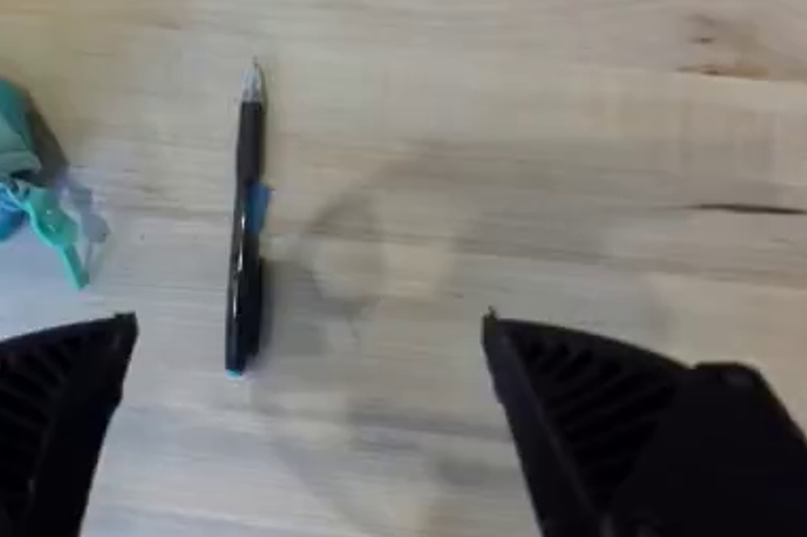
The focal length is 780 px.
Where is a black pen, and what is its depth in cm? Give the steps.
Position in the image: (243, 268)
Opposite edges: (240, 372), (258, 65)
Span in pixels = √((258 − 240)² + (372 − 65)²) = 308 px
Real span ≈ 14.6 cm
Distance from the camera = focal length × real span ÷ span in pixels = 780 × 14.6 ÷ 308 = 37.0 cm
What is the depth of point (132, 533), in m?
0.39
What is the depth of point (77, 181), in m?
0.38
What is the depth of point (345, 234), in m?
0.37
